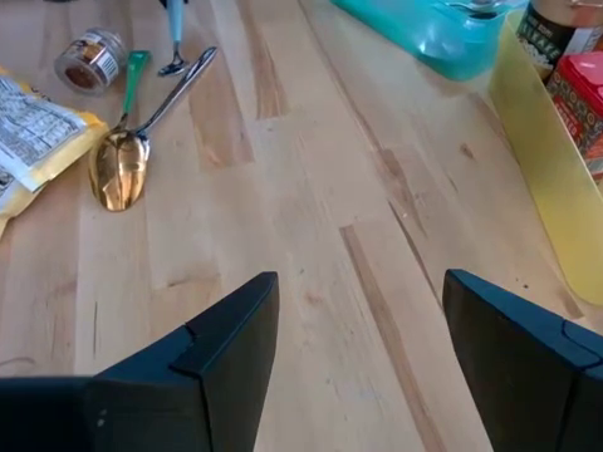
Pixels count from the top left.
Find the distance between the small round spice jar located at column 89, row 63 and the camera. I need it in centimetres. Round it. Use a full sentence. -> The small round spice jar located at column 89, row 63 appears at a camera distance of 35 centimetres.
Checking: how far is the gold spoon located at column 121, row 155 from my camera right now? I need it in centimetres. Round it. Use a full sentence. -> The gold spoon located at column 121, row 155 has a depth from the camera of 31 centimetres.
